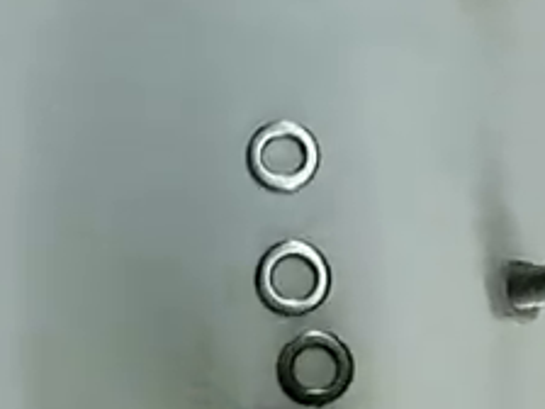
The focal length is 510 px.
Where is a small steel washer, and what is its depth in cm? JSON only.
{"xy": [283, 130], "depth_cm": 13.9}
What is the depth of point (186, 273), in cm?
13.3
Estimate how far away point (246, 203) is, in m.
0.136
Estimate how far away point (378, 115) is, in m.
0.140
